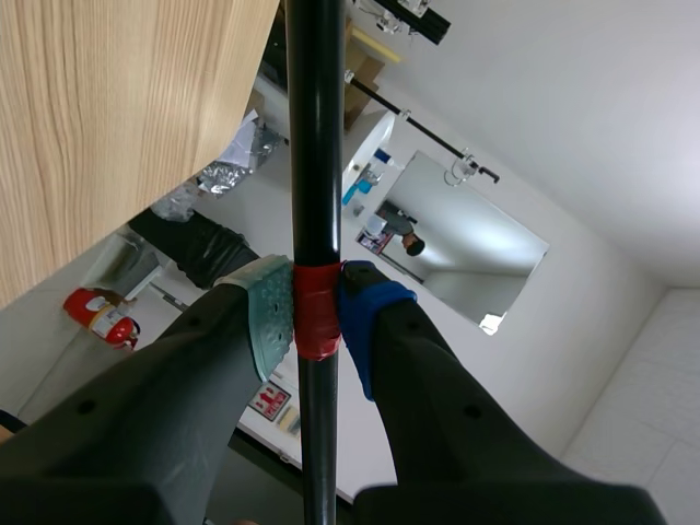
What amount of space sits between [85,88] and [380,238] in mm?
2153

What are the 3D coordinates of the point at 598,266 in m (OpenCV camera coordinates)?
(1.361, 0.035, 2.386)

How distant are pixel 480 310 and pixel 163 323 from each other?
5.881 ft

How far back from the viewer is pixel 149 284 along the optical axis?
2377mm

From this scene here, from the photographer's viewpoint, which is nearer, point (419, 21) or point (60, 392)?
point (419, 21)

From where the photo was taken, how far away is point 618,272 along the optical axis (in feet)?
7.83

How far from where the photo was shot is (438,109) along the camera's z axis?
7.487 ft

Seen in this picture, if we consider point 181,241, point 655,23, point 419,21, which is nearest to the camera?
point 655,23

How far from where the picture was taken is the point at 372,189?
2.33 meters

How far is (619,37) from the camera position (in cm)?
123.9

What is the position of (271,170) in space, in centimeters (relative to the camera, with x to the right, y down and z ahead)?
(-47.5, -50.3, 239.4)

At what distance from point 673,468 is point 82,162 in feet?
7.37

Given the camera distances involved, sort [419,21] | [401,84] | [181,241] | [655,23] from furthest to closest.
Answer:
[401,84], [181,241], [419,21], [655,23]

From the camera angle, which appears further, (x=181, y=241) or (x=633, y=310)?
(x=633, y=310)

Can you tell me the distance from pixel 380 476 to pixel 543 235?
1.62 m

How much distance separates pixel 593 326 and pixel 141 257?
2.44 m

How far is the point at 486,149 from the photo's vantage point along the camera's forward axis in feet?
7.64

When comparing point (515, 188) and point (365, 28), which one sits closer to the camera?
point (365, 28)

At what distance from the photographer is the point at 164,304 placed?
2.41 m

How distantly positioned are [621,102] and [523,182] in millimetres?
953

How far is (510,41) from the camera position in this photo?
4.977 ft

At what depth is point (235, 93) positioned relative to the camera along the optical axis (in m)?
0.41

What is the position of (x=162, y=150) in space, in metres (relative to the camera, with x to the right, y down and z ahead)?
(-0.164, -0.092, 0.358)
